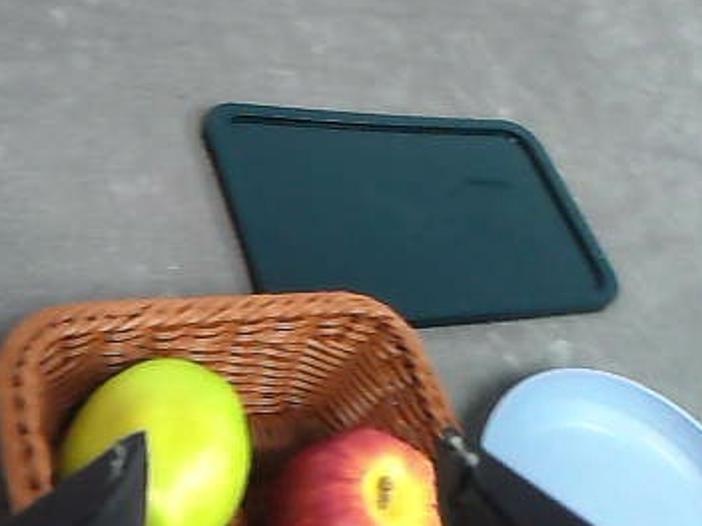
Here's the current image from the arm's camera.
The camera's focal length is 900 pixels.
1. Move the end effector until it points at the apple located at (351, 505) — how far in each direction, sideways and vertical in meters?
Right by 0.022 m, down by 0.128 m.
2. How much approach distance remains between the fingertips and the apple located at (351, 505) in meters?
0.174 m.
